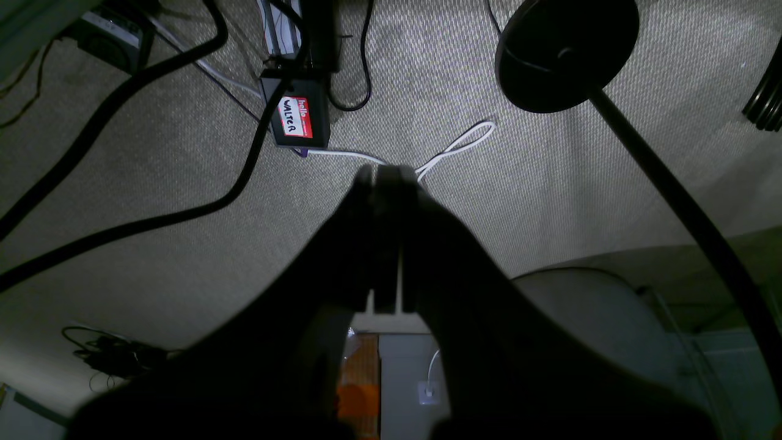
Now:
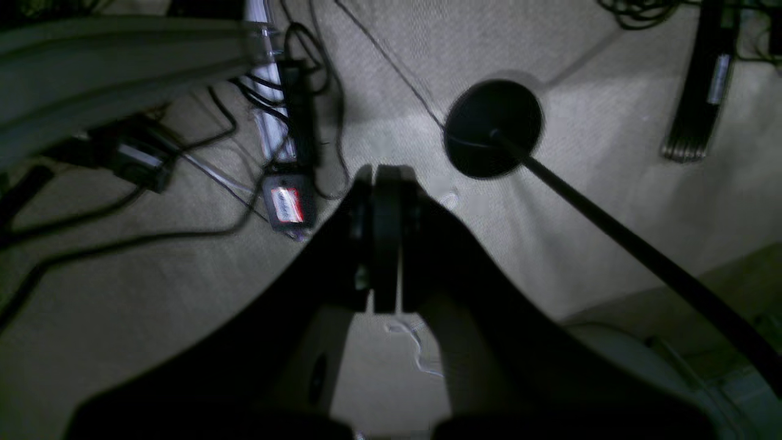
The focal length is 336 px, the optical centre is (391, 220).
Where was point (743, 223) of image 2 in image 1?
out of view
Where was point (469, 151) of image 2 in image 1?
[525, 72]
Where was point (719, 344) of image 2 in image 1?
[706, 300]
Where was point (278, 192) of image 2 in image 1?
[284, 99]
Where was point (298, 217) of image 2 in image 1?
[306, 133]
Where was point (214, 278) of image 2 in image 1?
[208, 180]
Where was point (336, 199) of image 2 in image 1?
[353, 112]
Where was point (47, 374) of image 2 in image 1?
[45, 249]
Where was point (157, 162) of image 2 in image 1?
[128, 36]
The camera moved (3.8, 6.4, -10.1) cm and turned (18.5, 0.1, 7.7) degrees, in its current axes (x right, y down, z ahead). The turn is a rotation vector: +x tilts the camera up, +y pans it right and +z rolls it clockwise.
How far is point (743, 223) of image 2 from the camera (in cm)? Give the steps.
Match in image 1: out of view, so can't triangulate
Depth by eye ≈ 94.2 cm
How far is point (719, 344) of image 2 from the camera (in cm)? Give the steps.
Match in image 1: (706, 300)
Lens distortion: small
With the camera's turn undone = (706, 300) rotated by (-18.5, -0.1, -7.7) degrees = (759, 377)
Parallax in x = 759 − 719 = 40 px
Pixels from centre = 759 − 391 = 368 px
Depth = (focal length × move right − pixels from centre × move ahead) ÷ parallax = (336 × 3.8 − 368 × (-10.1)) ÷ 40 = (1276.8 − (-3716.8)) ÷ 40 = 4993.6 ÷ 40 = 124.8 cm
